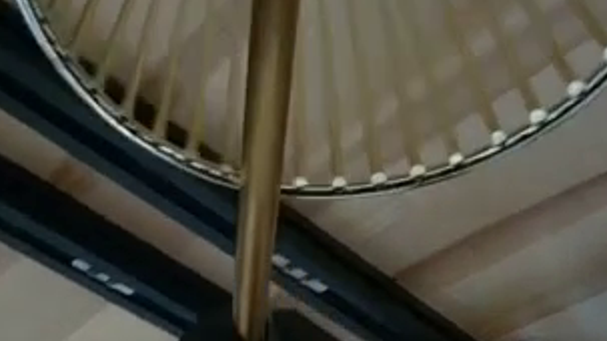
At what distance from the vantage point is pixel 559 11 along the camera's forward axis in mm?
200

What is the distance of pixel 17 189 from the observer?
218 millimetres

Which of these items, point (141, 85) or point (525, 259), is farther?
point (525, 259)

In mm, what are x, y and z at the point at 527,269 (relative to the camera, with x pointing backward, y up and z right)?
(-274, -41, 89)

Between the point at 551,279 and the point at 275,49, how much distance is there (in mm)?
225

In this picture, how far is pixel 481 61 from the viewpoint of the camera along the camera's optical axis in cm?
20.9

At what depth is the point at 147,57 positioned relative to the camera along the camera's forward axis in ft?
0.648

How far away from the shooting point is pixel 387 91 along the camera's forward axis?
21.3cm

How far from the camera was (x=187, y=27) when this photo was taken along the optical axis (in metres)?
0.192

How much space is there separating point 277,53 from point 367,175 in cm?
14.8

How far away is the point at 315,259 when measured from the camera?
248 millimetres

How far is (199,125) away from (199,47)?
0.028m

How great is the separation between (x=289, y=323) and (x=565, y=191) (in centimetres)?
17.6

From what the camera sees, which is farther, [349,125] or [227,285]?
[227,285]

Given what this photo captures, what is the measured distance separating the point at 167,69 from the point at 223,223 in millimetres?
59

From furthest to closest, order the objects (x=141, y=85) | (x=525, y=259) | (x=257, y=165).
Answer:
(x=525, y=259) > (x=141, y=85) > (x=257, y=165)

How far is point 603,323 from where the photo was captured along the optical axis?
30.1cm

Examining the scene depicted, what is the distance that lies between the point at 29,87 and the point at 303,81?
8.3 cm

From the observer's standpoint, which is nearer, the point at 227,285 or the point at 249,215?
the point at 249,215

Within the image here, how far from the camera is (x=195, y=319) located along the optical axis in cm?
26.2

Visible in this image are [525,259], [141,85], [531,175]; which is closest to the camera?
[141,85]

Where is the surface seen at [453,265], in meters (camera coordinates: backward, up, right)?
(-0.271, -0.039, 0.059)

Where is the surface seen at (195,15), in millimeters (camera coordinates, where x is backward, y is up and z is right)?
(-190, 45, -32)
